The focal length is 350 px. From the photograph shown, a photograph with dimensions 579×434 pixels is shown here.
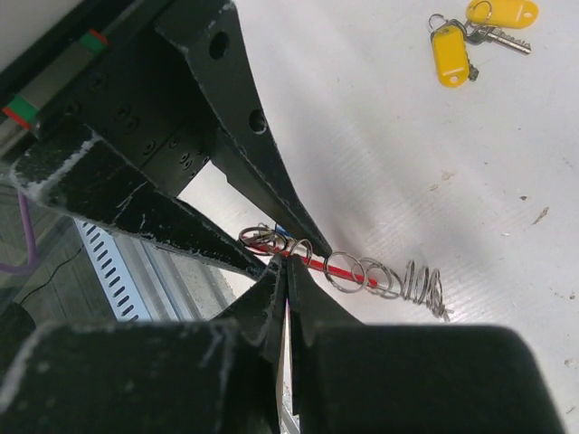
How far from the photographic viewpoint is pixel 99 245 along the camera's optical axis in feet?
1.23

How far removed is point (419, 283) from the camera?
0.27 metres

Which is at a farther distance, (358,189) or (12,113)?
(358,189)

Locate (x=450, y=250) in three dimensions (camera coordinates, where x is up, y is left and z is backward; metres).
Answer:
(-0.023, -0.119, -0.260)

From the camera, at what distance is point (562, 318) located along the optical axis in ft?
0.77

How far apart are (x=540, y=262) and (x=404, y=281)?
0.09 metres

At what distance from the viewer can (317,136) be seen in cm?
30.4

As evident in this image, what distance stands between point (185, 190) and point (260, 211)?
0.08m

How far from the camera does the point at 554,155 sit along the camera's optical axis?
245mm

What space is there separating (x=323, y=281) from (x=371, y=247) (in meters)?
0.05

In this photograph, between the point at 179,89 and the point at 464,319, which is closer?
the point at 179,89

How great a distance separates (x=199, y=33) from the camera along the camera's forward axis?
0.302ft

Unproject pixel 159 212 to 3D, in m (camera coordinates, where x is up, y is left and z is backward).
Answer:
(0.002, 0.043, -0.115)

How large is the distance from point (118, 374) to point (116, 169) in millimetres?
78

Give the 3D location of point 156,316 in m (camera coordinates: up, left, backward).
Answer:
(-0.094, 0.130, -0.339)

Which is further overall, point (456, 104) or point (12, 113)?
point (456, 104)

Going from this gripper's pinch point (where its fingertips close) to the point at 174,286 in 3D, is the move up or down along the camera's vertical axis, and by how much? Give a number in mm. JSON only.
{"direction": "down", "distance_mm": 47}

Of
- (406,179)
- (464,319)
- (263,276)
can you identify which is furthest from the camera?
(406,179)

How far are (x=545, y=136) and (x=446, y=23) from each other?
11.7cm

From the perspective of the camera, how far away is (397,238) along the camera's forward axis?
0.898ft

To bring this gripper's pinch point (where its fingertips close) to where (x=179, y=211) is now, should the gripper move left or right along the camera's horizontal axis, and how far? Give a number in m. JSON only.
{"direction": "left", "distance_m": 0.036}

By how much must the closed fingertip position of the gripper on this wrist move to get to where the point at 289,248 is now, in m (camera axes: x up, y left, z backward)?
(0.003, -0.001, -0.031)

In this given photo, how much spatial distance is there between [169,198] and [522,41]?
0.28 metres

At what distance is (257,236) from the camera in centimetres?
19.1

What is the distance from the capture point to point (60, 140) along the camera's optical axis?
0.09 metres

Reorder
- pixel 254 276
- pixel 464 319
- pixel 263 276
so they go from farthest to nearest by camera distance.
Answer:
pixel 464 319, pixel 254 276, pixel 263 276

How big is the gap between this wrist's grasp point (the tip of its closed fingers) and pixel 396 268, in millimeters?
149
